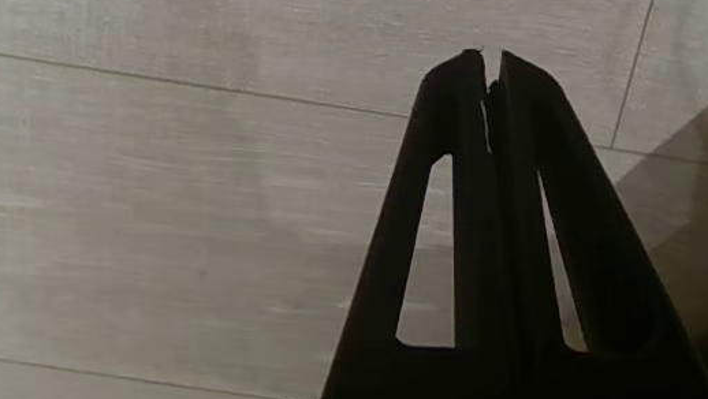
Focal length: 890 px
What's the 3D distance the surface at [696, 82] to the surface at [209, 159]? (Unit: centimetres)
It comes to 25.8 cm.
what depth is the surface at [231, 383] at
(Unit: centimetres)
55.7 cm or so.
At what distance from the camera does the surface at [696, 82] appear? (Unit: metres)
The depth is 0.441 m.
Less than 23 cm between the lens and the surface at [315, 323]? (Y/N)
N
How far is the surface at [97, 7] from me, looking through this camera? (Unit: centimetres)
44.6 cm from the camera.
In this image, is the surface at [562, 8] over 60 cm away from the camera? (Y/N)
N
